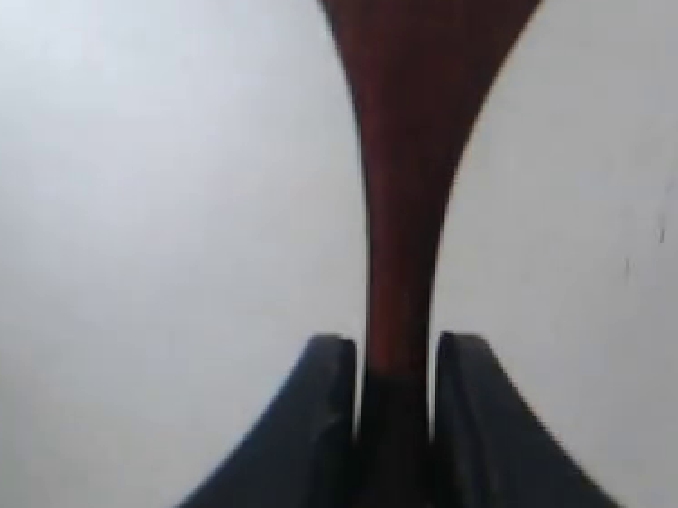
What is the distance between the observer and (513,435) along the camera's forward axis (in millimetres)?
91

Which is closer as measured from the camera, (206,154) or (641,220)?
(641,220)

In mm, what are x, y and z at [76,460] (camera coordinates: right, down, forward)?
(-96, 75, 348)

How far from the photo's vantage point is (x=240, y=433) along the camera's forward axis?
320 millimetres

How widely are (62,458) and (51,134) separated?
0.395 feet

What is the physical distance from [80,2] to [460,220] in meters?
0.162

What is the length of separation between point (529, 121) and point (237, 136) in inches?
3.99

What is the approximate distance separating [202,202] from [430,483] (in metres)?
0.223

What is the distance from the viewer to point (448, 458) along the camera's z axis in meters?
0.102

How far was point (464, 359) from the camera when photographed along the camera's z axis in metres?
0.108

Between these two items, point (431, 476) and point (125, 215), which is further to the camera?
point (125, 215)

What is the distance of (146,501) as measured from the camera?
338 millimetres

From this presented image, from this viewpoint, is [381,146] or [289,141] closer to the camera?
[381,146]

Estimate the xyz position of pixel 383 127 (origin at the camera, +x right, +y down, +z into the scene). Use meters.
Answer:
(0.004, -0.012, 0.081)

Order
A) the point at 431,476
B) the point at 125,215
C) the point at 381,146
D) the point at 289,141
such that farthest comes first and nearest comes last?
the point at 125,215
the point at 289,141
the point at 431,476
the point at 381,146

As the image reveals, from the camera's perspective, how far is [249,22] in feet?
0.981

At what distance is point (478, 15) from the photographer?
0.246 ft

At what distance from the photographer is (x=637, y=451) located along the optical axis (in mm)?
267

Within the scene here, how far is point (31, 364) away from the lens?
0.352m

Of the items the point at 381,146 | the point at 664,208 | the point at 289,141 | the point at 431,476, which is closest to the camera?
the point at 381,146

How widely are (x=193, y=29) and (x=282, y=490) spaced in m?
0.251

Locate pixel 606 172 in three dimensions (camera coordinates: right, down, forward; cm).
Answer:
(8.0, -2.4, 25.9)
